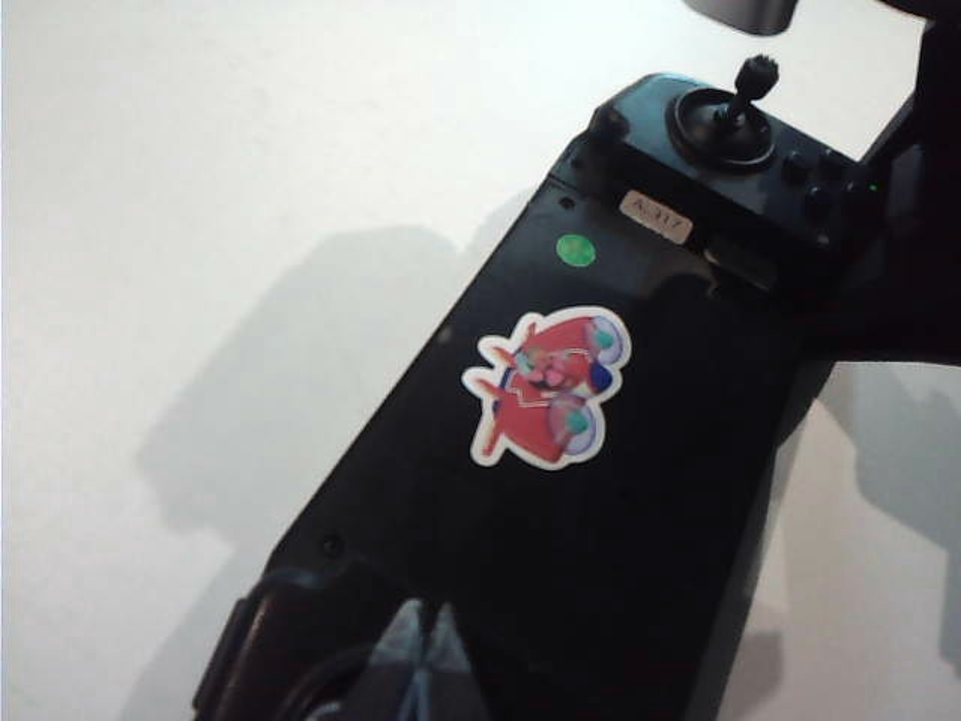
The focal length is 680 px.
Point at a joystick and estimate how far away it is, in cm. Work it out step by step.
Position in the image: (715, 123)
Endpoints: (674, 106), (763, 113)
Size in pixels = √((763 - 674)² + (113 - 106)²) = 89 px
True size ≈ 2.6 cm
Depth = focal length · true size / size in pixels = 680 · 2.6 / 89 = 19.9 cm
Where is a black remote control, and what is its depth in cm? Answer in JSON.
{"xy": [559, 476], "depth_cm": 14.3}
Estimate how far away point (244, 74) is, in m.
0.199
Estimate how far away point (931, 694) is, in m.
0.179
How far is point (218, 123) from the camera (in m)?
0.189
